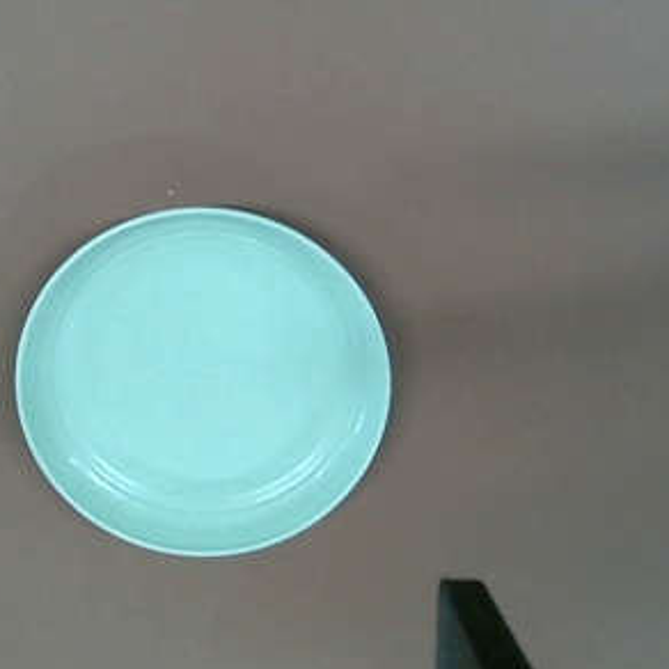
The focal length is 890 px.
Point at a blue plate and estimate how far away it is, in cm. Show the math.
Pixel: (205, 365)
Edge pixels: (17, 382), (390, 382)
Span in pixels = 390 − 17 = 373 px
True span ≈ 19.8 cm
Depth = focal length × true span ÷ span in pixels = 890 × 19.8 ÷ 373 = 47.2 cm
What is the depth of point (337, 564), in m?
0.525
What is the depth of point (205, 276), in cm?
47.4
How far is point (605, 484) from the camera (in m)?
0.511
